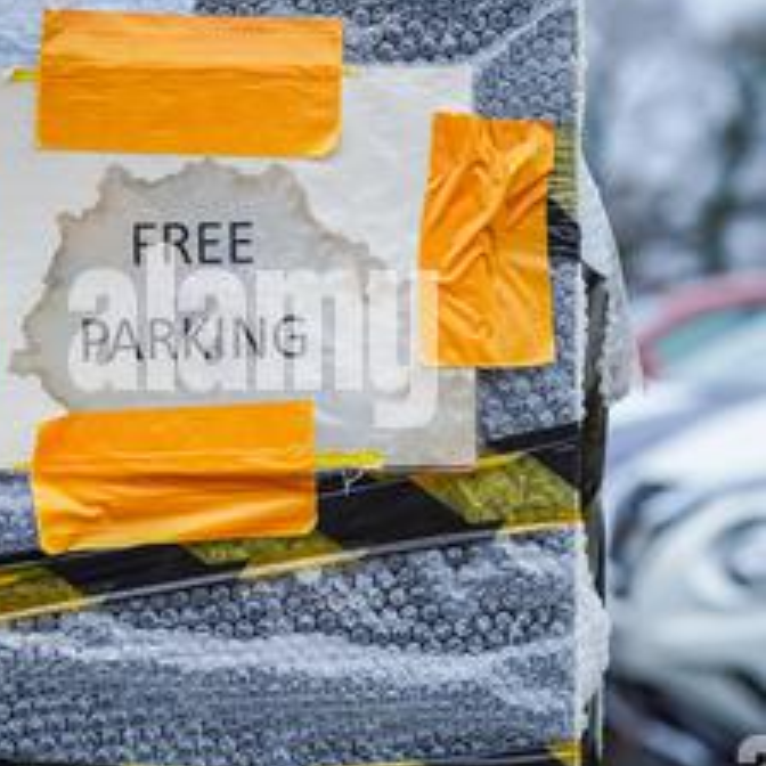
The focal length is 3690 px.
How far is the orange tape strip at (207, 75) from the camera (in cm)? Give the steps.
Endpoints: (37, 80), (341, 90)
Actual size ≈ 15.9 cm
Apparent size = √((341 − 37)² + (90 − 80)²) = 304 px
Depth = focal length × actual size ÷ apparent size = 3690 × 15.9 ÷ 304 = 193.0 cm
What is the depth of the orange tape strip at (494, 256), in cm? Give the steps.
Endpoints: (483, 117), (485, 368)
Actual size ≈ 13.3 cm
Apparent size = √((485 − 483)² + (368 − 117)²) = 251 px
Depth = focal length × actual size ÷ apparent size = 3690 × 13.3 ÷ 251 = 195.5 cm
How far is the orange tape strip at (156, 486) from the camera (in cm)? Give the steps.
Endpoints: (30, 486), (315, 466)
Actual size ≈ 15.1 cm
Apparent size = √((315 − 30)² + (486 − 466)²) = 286 px
Depth = focal length × actual size ÷ apparent size = 3690 × 15.1 ÷ 286 = 194.8 cm
